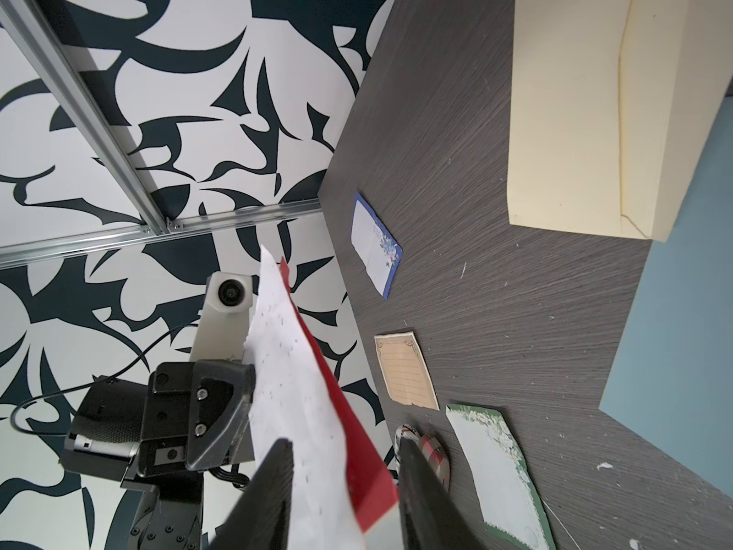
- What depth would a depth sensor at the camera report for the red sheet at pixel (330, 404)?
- Approx. 4.4 inches.
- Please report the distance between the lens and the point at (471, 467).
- Approx. 18.0 inches.
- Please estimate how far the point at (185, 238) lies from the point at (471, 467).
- Approx. 29.5 inches.
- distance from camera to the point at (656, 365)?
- Approx. 9.0 inches.
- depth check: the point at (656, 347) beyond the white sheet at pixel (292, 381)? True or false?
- True.
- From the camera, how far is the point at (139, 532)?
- Approx. 9.7 inches.
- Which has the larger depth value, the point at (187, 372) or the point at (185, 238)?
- The point at (185, 238).
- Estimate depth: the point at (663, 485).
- Approx. 9.5 inches.
